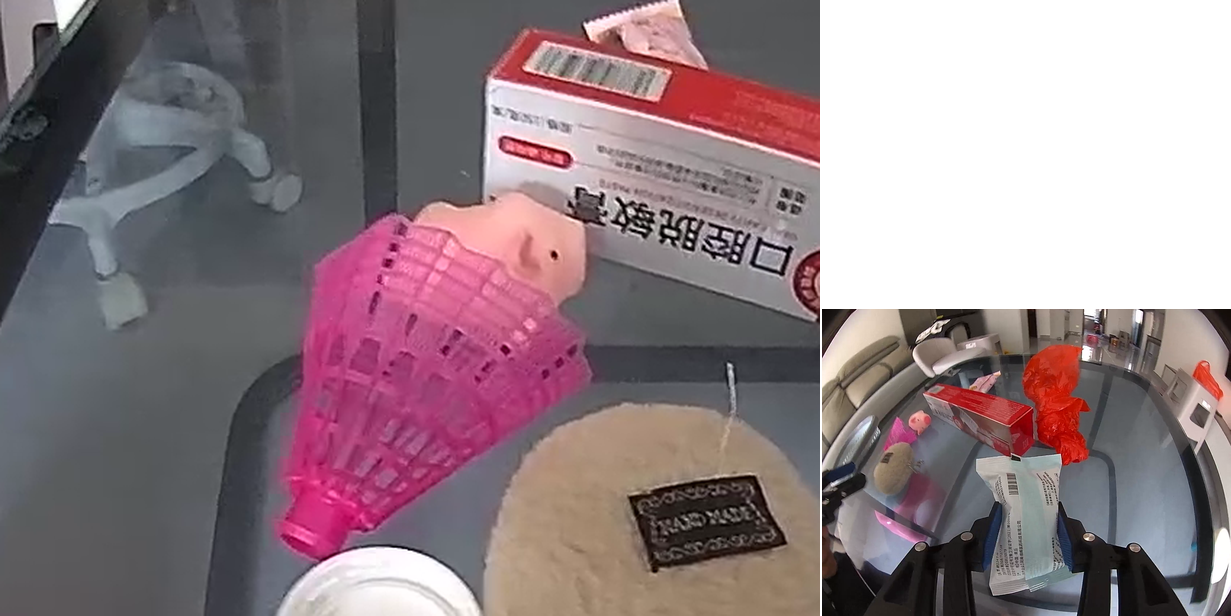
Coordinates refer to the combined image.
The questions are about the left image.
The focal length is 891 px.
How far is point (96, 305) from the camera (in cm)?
24.9
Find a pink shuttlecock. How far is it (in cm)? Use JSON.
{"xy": [422, 376], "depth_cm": 18.2}
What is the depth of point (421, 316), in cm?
18.2
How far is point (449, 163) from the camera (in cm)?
30.8
